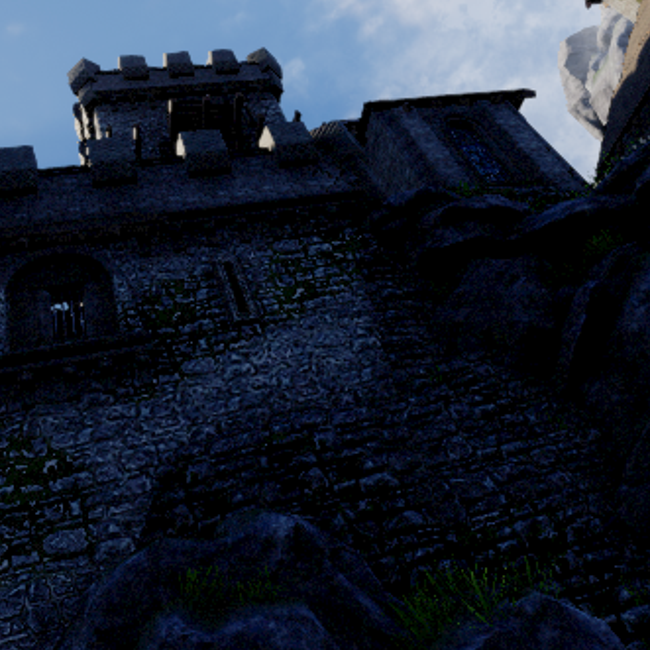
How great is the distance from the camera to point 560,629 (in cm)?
923

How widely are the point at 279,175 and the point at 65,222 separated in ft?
22.8

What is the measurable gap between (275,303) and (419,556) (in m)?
7.49

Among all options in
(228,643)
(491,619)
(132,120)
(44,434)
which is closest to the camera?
(228,643)

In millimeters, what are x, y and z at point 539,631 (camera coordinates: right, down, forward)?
(2782, 4039, 9119)

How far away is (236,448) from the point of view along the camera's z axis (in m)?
14.1

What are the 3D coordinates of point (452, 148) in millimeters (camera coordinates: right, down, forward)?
(4521, -6532, 23173)

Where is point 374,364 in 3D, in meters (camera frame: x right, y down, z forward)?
(1.17, 0.94, 16.61)

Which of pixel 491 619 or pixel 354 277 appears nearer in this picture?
pixel 491 619

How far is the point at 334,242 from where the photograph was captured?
1920 cm

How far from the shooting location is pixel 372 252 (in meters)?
19.2

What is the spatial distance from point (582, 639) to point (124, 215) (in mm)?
14654

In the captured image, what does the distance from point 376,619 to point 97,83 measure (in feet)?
98.1

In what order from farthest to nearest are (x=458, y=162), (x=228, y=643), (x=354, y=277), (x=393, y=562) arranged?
1. (x=458, y=162)
2. (x=354, y=277)
3. (x=393, y=562)
4. (x=228, y=643)

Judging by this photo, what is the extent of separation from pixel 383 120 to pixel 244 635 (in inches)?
767

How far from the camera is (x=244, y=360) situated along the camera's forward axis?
1594cm

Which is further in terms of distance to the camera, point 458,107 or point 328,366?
point 458,107

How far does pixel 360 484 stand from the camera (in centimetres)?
1379

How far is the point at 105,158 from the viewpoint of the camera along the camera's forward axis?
60.7 ft

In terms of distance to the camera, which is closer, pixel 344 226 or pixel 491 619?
pixel 491 619

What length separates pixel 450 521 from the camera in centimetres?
1358

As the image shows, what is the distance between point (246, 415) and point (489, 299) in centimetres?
733

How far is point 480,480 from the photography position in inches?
565
